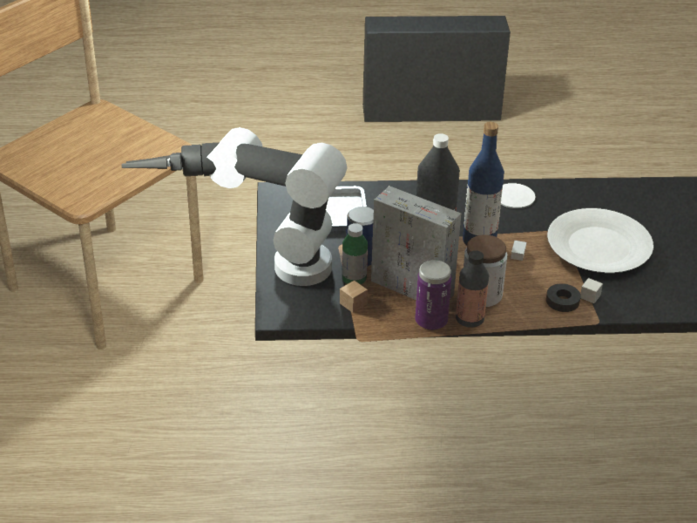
3D dist pixel x=230, y=271 to pixel x=638, y=198:
1.3 m
farther object (the coaster near x=517, y=196 | pixel x=563, y=353):
pixel x=563, y=353
the bottle near x=484, y=188 z-depth:
2.7 m
more remote of the box near x=411, y=240 and pixel x=638, y=198:
pixel x=638, y=198
line length the box near x=411, y=240 to the coaster near x=517, y=196:
0.5 m
pixel x=239, y=56 z distance from camera:
4.8 m
est. distance the bottle near x=484, y=188 to pixel x=364, y=296:
0.4 m
pixel x=230, y=271 distance from viewpoint:
3.8 m
